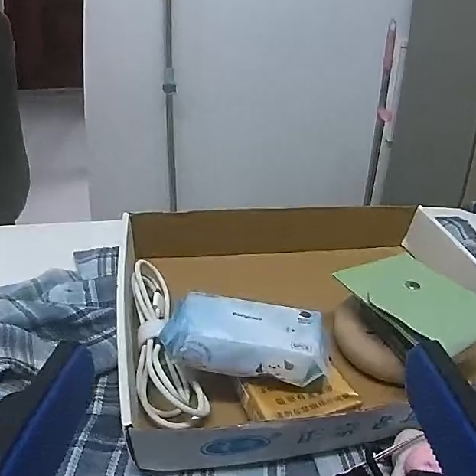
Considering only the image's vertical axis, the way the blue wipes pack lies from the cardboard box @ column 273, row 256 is down.
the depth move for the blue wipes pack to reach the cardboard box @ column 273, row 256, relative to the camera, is farther
